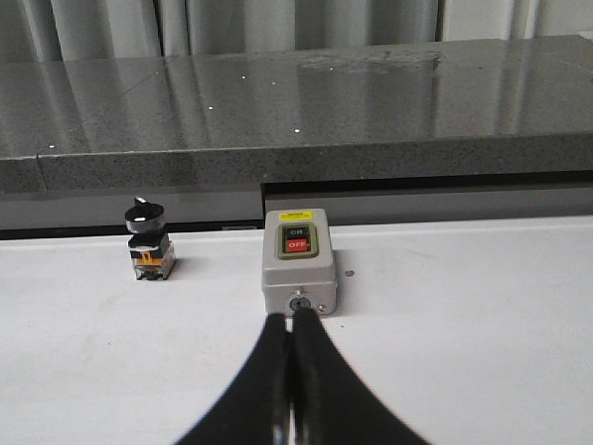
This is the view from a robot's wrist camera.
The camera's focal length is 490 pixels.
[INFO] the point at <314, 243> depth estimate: 15.8 in
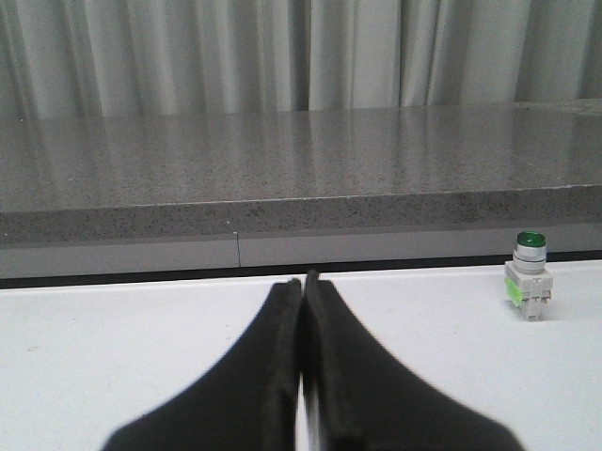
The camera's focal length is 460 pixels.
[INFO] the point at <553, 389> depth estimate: 14.2 in
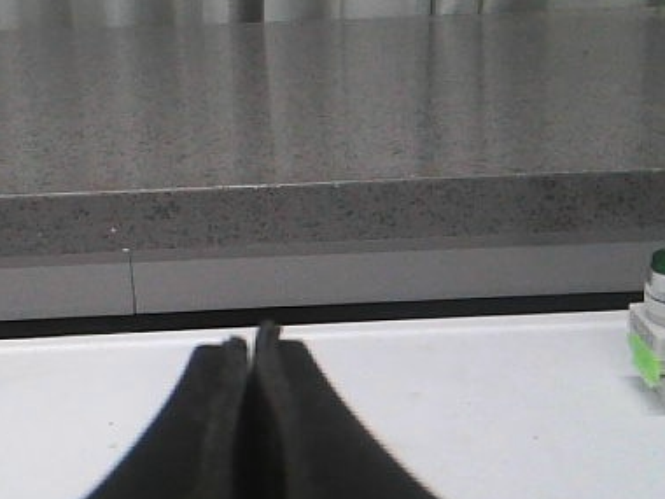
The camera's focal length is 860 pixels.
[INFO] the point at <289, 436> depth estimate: 3.5 in
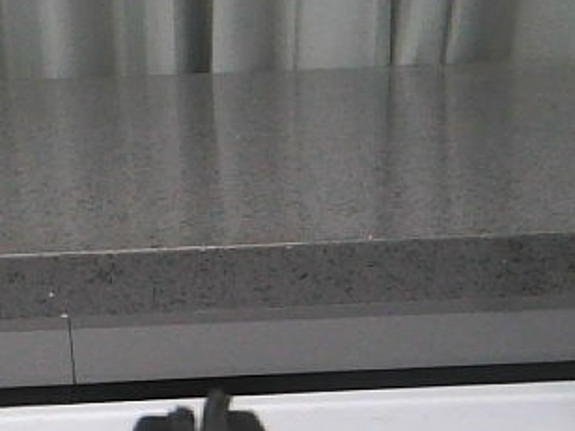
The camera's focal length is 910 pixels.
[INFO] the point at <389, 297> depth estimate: 20.8 in
